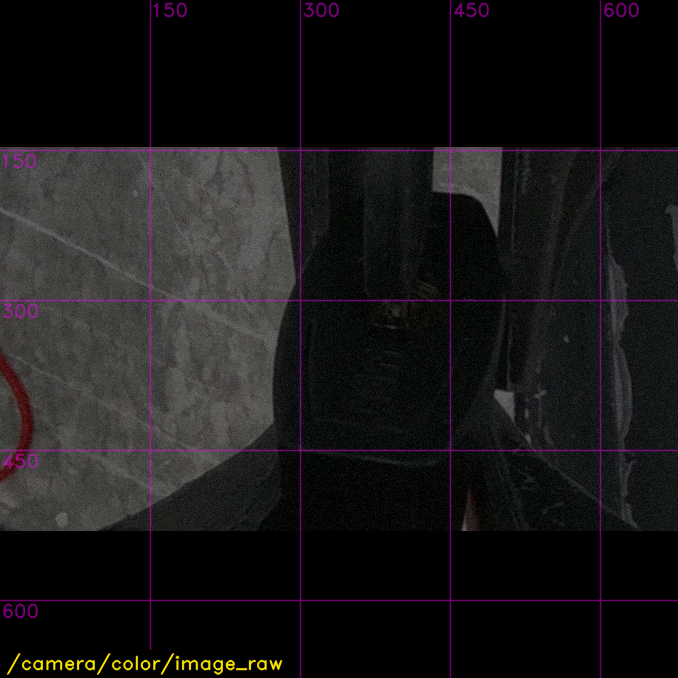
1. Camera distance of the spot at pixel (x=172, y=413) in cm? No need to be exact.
44 cm.
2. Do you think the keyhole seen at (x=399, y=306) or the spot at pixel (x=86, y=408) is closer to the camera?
The keyhole seen at (x=399, y=306).
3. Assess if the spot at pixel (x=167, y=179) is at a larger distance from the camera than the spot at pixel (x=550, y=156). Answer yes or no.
Yes.
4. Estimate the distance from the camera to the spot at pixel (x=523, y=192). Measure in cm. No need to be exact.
10 cm.
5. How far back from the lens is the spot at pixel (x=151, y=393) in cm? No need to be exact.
44 cm.
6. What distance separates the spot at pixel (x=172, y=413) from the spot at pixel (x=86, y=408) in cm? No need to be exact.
5 cm.
